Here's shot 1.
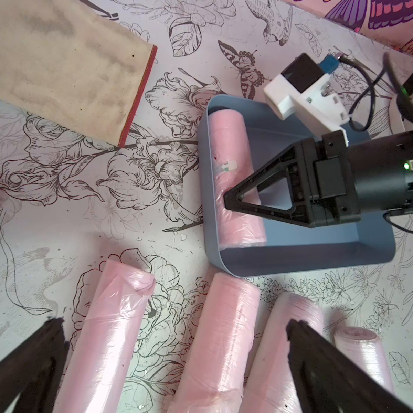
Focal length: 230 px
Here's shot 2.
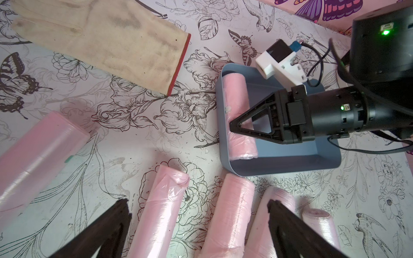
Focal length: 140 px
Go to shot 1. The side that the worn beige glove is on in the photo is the left.
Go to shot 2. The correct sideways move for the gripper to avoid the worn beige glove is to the right.
